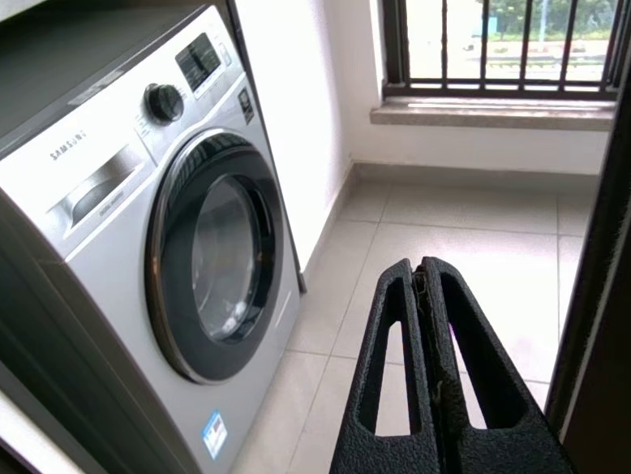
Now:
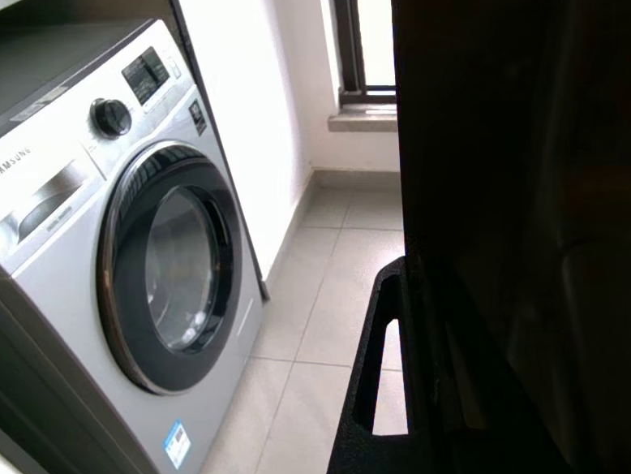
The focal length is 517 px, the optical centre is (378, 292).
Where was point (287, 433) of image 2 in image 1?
[322, 427]
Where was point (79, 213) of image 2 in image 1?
[130, 199]
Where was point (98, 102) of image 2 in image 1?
[152, 87]
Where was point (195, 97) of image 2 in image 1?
[244, 85]
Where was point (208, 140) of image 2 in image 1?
[254, 128]
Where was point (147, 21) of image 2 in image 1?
[200, 7]
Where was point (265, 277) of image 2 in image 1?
[303, 270]
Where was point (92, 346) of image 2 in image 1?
[138, 333]
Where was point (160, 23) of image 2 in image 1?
[212, 9]
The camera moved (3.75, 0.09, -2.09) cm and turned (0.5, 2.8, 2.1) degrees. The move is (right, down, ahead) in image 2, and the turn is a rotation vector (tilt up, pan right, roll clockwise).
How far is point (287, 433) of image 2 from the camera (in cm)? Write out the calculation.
Match in image 1: (322, 427)
Lens distortion: small
Corrected for the turn = (322, 427) rotated by (-0.5, -2.8, -2.1) degrees = (301, 435)
Disparity in x = 301 - 287 = 14 px
Pixels from centre = 301 - 378 = -77 px
Depth = (focal length * move right - pixels from centre * move ahead) / disparity = (517 * 3.75 - (-77) * (-2.09)) / 14 = (1938.75 - 160.93) / 14 = 1777.82 / 14 = 127.0 cm
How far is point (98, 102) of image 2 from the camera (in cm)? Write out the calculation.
Match in image 1: (152, 87)
Lens distortion: small
Corrected for the turn = (152, 87) rotated by (-0.5, -2.8, -2.1) degrees = (115, 97)
Disparity in x = 115 - 98 = 17 px
Pixels from centre = 115 - 378 = -263 px
Depth = (focal length * move right - pixels from centre * move ahead) / disparity = (517 * 3.75 - (-263) * (-2.09)) / 17 = (1938.75 - 549.67) / 17 = 1389.08 / 17 = 81.7 cm
